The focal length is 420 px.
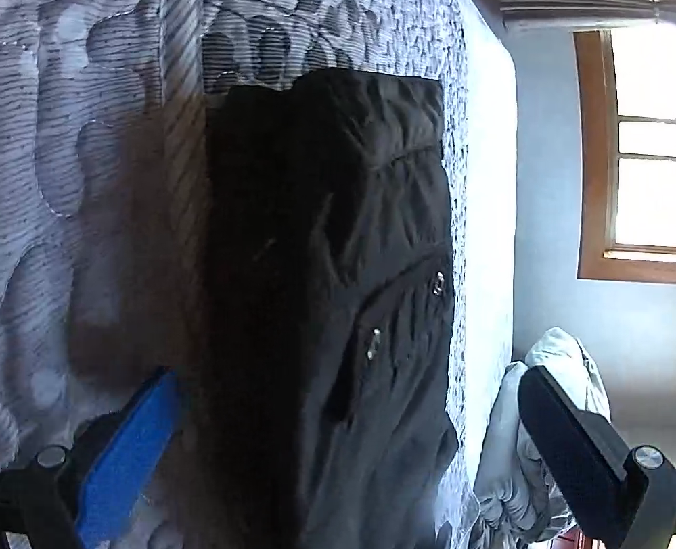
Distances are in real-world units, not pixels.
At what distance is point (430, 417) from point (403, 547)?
0.346 ft

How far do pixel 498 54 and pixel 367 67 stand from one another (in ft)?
3.338

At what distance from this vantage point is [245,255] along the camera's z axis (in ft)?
0.437

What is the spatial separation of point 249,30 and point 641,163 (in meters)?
2.277

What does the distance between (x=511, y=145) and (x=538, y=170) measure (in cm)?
66.5

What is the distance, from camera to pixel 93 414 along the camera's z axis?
0.102 metres

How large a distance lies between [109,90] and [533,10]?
6.500 feet

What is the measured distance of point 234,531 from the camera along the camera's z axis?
163 millimetres

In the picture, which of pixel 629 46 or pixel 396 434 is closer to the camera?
pixel 396 434

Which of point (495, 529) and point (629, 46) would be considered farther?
point (629, 46)

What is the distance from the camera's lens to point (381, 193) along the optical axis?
0.156 m

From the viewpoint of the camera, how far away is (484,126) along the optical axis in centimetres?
82.7

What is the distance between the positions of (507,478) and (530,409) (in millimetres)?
1272

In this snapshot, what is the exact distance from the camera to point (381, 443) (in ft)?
0.701

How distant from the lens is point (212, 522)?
15.1 cm

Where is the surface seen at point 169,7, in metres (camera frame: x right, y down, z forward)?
(-0.055, -0.084, 0.105)

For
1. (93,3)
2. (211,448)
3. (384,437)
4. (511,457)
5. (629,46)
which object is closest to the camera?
(93,3)

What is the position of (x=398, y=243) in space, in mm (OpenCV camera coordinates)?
(26, -14, 178)

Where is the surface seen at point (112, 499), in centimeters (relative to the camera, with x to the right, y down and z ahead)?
(-4.8, 4.8, 7.0)

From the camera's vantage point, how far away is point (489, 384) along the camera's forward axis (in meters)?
1.190

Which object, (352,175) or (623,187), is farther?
(623,187)

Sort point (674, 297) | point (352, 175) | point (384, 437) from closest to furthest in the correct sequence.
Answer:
point (352, 175), point (384, 437), point (674, 297)

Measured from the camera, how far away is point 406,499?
0.261m
